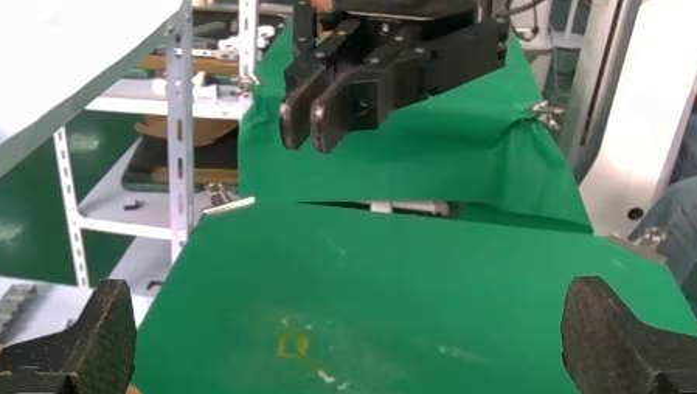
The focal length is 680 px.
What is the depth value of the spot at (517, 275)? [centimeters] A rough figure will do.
It's about 84 cm away.
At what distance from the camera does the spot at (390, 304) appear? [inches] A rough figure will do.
That's 31 in.
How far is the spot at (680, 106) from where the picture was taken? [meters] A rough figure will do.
Roughly 1.83 m.
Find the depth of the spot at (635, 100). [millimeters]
I'd say 1873 mm.
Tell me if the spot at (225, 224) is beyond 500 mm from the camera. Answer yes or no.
Yes.
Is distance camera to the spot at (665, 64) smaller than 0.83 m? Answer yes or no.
No.
